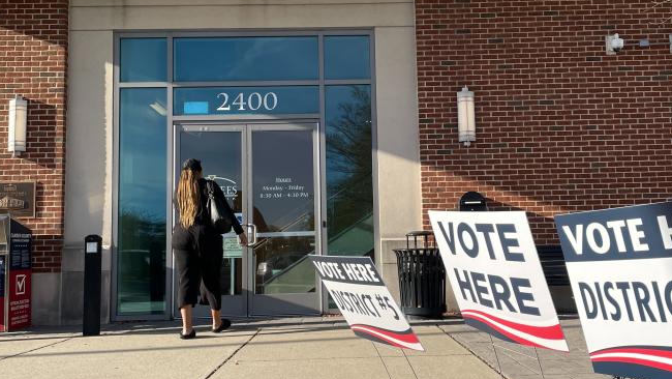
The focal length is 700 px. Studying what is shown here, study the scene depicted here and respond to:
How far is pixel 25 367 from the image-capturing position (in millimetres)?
6042

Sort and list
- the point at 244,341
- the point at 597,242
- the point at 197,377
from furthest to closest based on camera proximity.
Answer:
the point at 244,341 > the point at 197,377 > the point at 597,242

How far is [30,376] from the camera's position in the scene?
5.61 m

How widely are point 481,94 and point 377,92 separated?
1391mm

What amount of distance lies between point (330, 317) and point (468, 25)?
4338mm

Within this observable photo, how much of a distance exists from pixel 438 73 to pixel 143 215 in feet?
14.5

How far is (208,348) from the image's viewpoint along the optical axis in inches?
268

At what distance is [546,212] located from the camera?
30.4ft

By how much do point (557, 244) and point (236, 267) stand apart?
4.23 m

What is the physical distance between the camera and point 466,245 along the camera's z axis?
3.55 meters

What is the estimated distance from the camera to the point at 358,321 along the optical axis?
4339 millimetres

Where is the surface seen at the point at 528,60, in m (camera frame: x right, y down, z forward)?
(2.62, -1.75, 9.45)

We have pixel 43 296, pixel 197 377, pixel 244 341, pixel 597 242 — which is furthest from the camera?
pixel 43 296

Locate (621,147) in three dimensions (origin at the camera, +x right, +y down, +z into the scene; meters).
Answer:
(3.83, -0.56, 9.32)

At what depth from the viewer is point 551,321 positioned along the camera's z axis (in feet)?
10.2

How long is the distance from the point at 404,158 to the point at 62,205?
180 inches

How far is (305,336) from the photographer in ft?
24.9

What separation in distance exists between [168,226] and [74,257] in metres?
1.24

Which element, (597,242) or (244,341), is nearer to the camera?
(597,242)

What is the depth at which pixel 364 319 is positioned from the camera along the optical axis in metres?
4.24

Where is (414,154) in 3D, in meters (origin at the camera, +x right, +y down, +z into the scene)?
(1.06, -0.47, 9.47)

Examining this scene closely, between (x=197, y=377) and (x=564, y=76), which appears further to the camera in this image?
(x=564, y=76)

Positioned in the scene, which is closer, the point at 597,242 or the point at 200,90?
the point at 597,242
